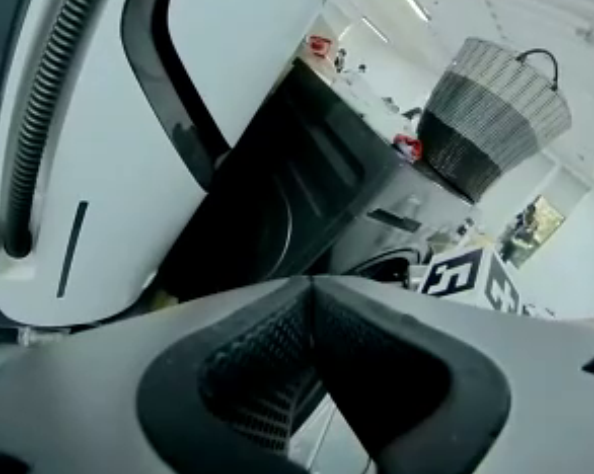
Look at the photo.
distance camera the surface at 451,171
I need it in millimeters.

835 mm

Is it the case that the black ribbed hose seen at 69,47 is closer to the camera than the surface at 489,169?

yes

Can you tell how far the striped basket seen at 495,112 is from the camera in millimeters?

710 mm

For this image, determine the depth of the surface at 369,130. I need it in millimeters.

570 mm

